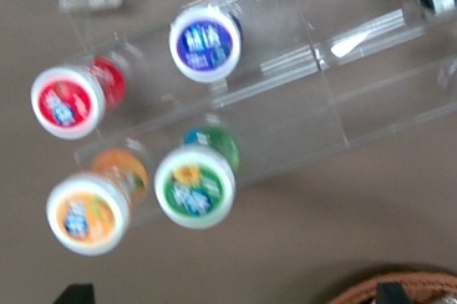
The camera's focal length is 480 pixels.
**What's the remaining forward stroke to the green gum seen at (196, 185)?
A. 75.3 centimetres
B. 18.4 centimetres
C. 152.3 centimetres
D. 37.3 centimetres**
B

**The green gum seen at (196, 185) - right of the hand or not?
A. Yes
B. No**
B

